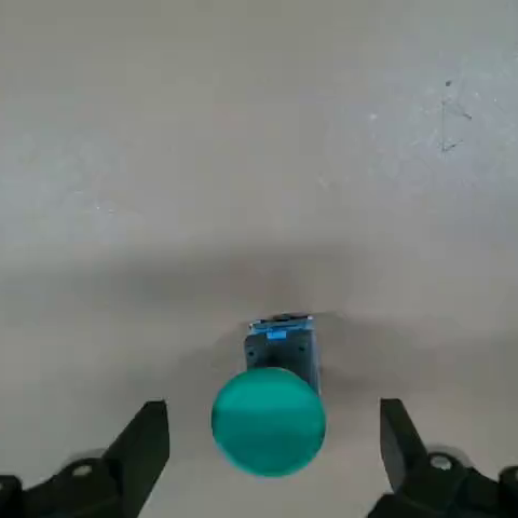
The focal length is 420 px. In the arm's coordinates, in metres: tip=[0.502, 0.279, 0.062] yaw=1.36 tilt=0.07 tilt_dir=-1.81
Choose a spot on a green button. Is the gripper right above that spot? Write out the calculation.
Green button: at (269, 420)
Where the gripper would land: (277, 407)
Offset right in the image ≈ 0.000 m
Offset up in the image ≈ 0.004 m
Image right, in the arm's axes = (cos(yaw), sin(yaw)) = (cos(1.36), sin(1.36)) = (0.209, 0.978)
Image up, in the arm's axes = (-sin(yaw), cos(yaw)) = (-0.978, 0.209)
Move = offset right * image right + offset up * image up = 0.000 * (0.209, 0.978) + 0.004 * (-0.978, 0.209) = (-0.004, 0.001) m
Goal = tip + move = (0.502, 0.279) + (-0.004, 0.001) = (0.498, 0.280) m
Length of the move = sqrt((-0.004)^2 + 0.001^2) = 0.004 m
Lined up (within 0.02 m)? 0.004 < 0.02, so yes
